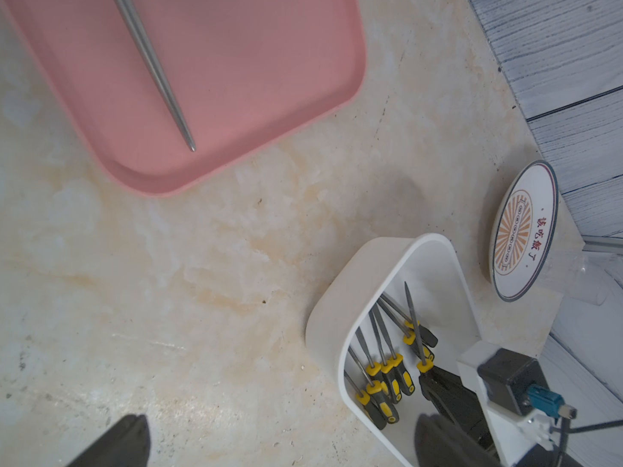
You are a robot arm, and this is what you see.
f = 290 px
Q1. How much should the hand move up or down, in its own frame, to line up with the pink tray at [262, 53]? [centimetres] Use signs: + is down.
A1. -11.6

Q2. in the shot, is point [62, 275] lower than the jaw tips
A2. no

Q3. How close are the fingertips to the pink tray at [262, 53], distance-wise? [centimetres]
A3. 21.4

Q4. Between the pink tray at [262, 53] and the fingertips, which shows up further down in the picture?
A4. the fingertips

